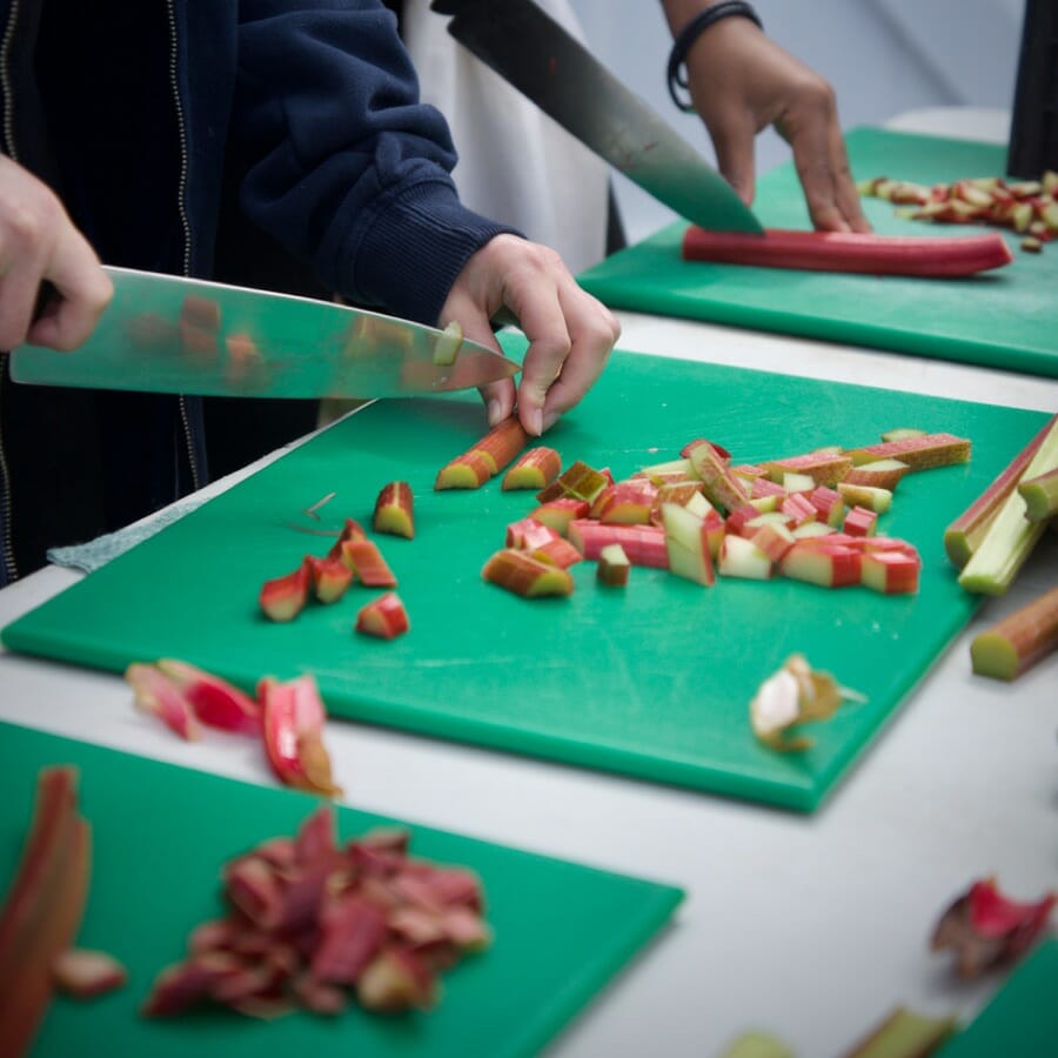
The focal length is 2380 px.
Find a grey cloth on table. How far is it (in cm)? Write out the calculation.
Location: (121, 537)
Edge pixels: (54, 564), (206, 497)
Size in pixels = √((206 - 54)² + (564 - 497)²) = 166 px
Real size ≈ 6.9 cm
Depth = focal length × real size / size in pixels = 2380 × 6.9 / 166 = 98.9 cm
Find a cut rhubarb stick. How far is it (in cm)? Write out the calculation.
Location: (850, 252)
Edge pixels: (683, 247), (1012, 256)
Size in pixels = √((1012 - 683)² + (256 - 247)²) = 329 px
Real size ≈ 18.4 cm
Depth = focal length × real size / size in pixels = 2380 × 18.4 / 329 = 133.1 cm
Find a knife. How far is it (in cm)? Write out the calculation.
Location: (254, 347)
Edge pixels: (18, 347), (519, 365)
Size in pixels = √((519 - 18)² + (365 - 347)²) = 501 px
Real size ≈ 21.7 cm
Depth = focal length × real size / size in pixels = 2380 × 21.7 / 501 = 103.1 cm
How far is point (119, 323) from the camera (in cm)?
98.8
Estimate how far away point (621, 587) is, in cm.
94.6
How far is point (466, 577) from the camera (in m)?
0.95
